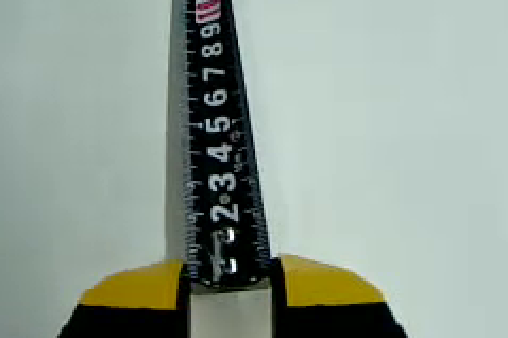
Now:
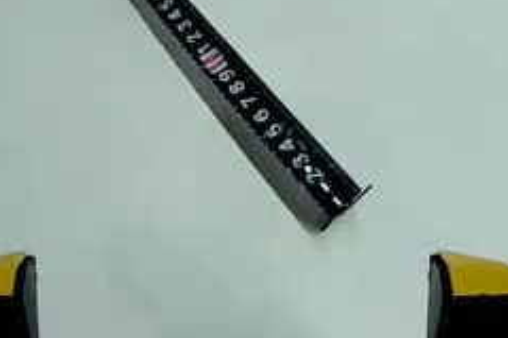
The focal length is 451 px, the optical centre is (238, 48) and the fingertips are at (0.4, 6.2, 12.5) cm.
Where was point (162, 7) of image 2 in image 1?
out of view
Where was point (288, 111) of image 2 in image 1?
[247, 111]
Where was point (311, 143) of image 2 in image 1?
[249, 167]
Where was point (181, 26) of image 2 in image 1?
out of view
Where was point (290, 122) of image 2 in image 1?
[242, 124]
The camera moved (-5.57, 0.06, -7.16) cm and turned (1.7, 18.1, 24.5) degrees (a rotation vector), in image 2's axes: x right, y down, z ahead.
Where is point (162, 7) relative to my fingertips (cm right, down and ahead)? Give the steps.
Match in image 1: out of view, so can't triangulate
Depth by eye: about 25.9 cm
Right of the camera = (x - centre x) * depth / focal length = (162 - 238) * 25.9 / 451 = -4.4 cm
Down from the camera = (y - centre y) * depth / focal length = (7 - 48) * 25.9 / 451 = -2.4 cm
Offset = (right, down, depth) - fingertips = (-4.4, -2.4, 25.9) - (0.4, 6.2, 12.5) = (-4.8, -8.6, 13.4) cm
If I closed now, would that point be between the fingertips? no
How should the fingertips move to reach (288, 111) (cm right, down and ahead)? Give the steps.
Match in image 1: (247, 111)
Lens distortion: small
Without the rotation = (247, 111) rotated by (-1.7, -18.1, -24.5) degrees = (135, 148)
Parallax in x = 135 - 288 = -153 px
Pixels from centre = 135 - 238 = -103 px
Depth = (focal length * move right - pixels from centre * move ahead) / parallax = (451 * (-5.57) - (-103) * (-7.16)) / (-153) = (-2512.07 - 737.48) / (-153) = -3249.55 / (-153) = 21.2 cm
Right of the camera = (x - centre x) * depth / focal length = (288 - 238) * 21.2 / 451 = 2.4 cm
Down from the camera = (y - centre y) * depth / focal length = (111 - 48) * 21.2 / 451 = 3.0 cm
Offset = (right, down, depth) - fingertips = (2.4, 3.0, 21.2) - (0.4, 6.2, 12.5) = (2.0, -3.2, 8.7) cm
If I closed now, would that point be between the fingertips? no
